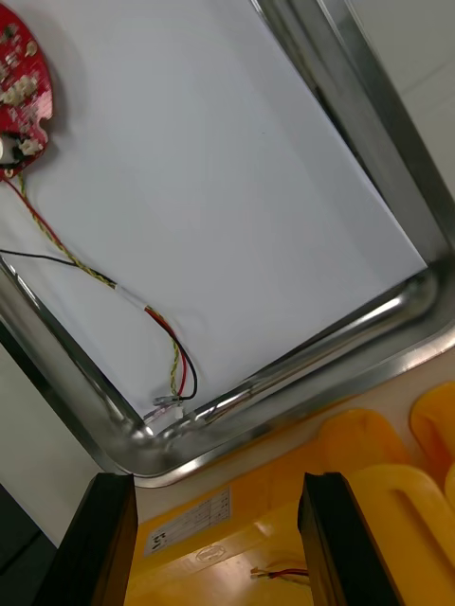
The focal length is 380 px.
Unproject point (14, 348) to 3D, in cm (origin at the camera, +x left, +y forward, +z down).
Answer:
(12.8, 23.3, 2.9)

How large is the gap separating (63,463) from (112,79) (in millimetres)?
276

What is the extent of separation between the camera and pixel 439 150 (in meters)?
0.204

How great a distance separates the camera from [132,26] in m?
0.203

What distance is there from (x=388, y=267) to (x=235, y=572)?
262 millimetres

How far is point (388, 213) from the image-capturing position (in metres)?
0.213

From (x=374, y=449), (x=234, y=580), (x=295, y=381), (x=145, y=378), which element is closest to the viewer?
(x=374, y=449)

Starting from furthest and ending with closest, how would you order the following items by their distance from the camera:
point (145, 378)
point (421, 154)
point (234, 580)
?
point (234, 580), point (145, 378), point (421, 154)

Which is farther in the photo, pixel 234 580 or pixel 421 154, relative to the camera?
pixel 234 580

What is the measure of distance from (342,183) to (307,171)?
0.021 metres

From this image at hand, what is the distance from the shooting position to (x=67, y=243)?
0.240m

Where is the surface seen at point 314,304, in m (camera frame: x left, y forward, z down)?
(-0.059, 0.231, 0.001)

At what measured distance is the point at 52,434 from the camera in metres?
0.287

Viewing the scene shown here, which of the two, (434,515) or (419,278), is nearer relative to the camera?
(434,515)

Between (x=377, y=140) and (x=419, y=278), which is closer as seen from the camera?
(x=377, y=140)

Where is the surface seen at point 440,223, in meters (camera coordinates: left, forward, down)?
(-0.110, 0.185, -0.039)

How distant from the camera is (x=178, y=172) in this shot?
22.1 centimetres

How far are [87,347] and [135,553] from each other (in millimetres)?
144

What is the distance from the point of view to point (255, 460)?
26.9cm

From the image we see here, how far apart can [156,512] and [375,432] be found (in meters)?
0.181

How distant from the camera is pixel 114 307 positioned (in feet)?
0.814

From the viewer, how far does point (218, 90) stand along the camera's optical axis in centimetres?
20.7

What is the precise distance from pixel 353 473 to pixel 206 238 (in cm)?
15.3
